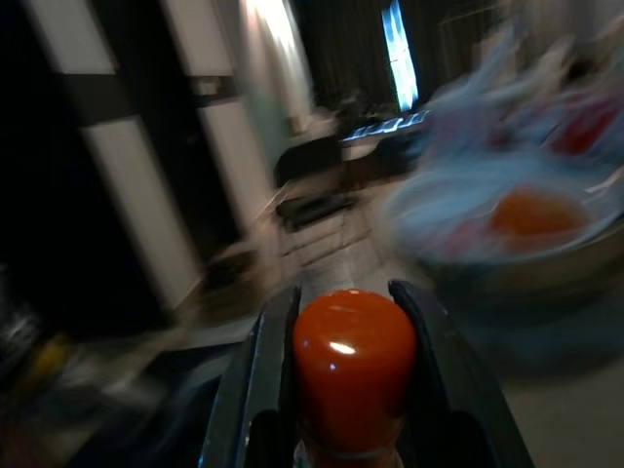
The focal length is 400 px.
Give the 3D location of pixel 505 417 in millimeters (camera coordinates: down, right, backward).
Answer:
(31, 32, -63)

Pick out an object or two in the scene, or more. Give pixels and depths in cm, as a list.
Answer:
- orange cap [353, 369]: 7.1 cm

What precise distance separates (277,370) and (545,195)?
0.835ft

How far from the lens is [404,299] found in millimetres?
88

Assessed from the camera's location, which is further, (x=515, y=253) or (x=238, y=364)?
(x=515, y=253)

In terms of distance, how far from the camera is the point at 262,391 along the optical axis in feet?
0.219

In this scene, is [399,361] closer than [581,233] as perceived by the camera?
Yes

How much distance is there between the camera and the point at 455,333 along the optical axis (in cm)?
7.7

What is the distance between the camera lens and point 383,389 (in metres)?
0.072

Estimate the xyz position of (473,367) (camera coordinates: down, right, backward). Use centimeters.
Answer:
(2.5, 3.0, -7.0)

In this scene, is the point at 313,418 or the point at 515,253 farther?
the point at 515,253

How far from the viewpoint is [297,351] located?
0.076m

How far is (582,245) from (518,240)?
38 mm

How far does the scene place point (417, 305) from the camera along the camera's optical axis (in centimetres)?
8.3

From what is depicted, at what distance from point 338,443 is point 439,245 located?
21.1 cm

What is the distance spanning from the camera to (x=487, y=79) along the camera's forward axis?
0.467 metres

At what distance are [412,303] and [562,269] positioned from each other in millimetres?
187

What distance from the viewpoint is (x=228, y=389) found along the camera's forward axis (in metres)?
0.069
